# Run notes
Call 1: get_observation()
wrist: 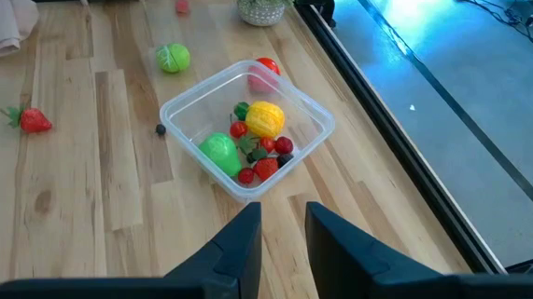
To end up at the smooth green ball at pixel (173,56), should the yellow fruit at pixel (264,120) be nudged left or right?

left

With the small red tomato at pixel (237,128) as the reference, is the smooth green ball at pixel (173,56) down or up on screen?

up

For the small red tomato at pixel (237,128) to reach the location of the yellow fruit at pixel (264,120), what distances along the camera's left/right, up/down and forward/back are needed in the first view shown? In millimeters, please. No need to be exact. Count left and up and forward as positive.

[-37, 10, -4]

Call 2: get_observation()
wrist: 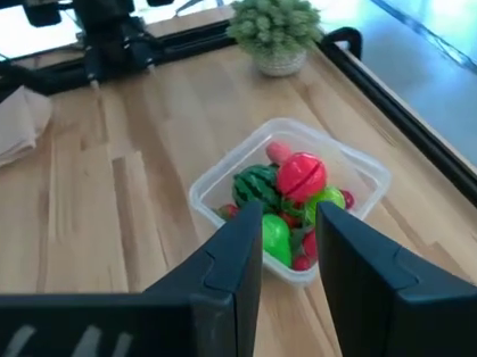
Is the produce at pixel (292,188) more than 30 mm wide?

Yep.

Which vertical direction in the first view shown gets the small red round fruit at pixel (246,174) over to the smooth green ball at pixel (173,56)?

up

